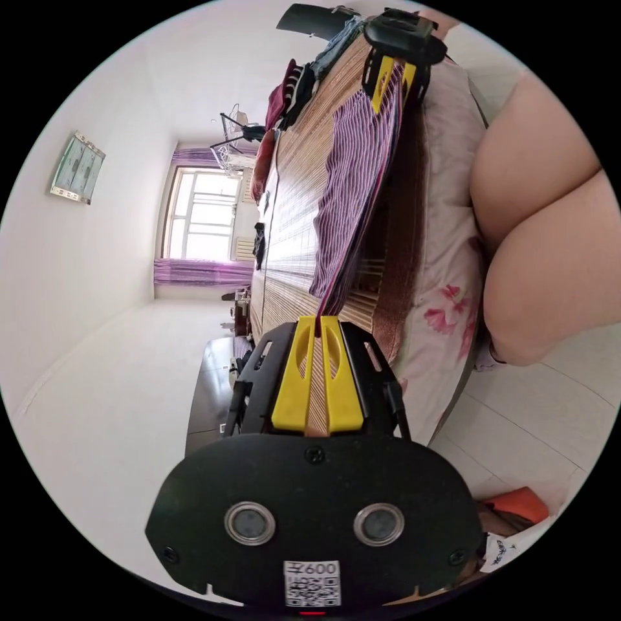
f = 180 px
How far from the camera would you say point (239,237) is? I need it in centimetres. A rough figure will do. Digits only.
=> 366
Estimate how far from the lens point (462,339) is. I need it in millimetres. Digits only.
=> 250
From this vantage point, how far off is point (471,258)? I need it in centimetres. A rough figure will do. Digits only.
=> 20
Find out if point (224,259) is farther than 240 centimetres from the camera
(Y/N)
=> Y
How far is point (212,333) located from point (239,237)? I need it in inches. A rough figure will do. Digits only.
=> 92
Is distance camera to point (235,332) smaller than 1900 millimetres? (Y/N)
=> N
